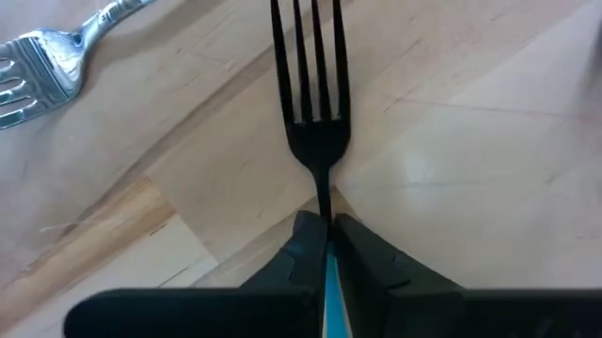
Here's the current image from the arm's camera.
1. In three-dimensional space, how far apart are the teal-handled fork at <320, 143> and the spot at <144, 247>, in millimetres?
Best guess: 67 mm.
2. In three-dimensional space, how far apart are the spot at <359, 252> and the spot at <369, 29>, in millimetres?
Best guess: 56 mm.
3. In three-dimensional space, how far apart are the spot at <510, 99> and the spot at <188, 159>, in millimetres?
Best guess: 89 mm.
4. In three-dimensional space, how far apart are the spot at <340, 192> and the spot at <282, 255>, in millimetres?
Best guess: 26 mm.
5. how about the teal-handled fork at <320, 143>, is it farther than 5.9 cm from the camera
yes
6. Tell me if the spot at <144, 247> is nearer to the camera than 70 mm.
no
